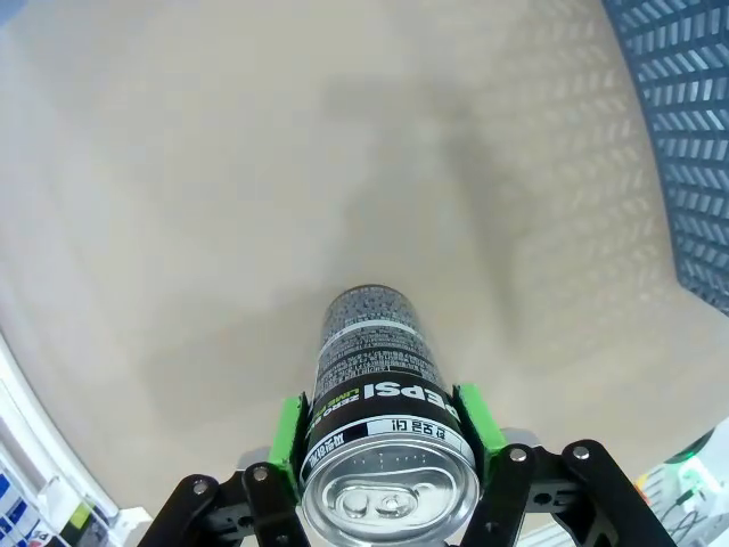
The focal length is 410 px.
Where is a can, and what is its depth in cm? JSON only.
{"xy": [388, 475], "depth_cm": 10.5}
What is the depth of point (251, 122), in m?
0.217
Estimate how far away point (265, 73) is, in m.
0.209
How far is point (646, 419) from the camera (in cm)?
29.1
